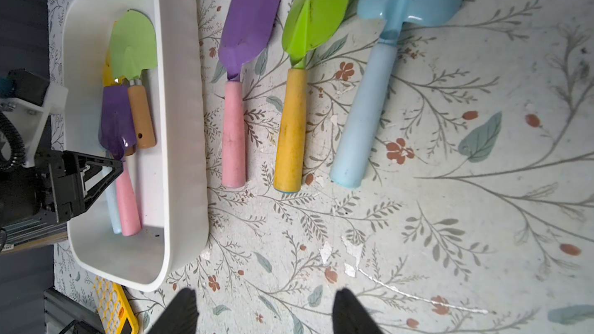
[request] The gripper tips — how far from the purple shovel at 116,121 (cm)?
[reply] about 36.7 centimeters
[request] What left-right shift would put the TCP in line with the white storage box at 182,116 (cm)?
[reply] left: 9.1 centimeters
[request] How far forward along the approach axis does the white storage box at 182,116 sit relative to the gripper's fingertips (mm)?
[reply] about 212 millimeters
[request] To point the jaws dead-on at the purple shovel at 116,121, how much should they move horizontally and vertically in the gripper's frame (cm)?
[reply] left: 21.1 centimeters and down: 5.7 centimeters
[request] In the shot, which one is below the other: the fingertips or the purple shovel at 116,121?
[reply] the fingertips
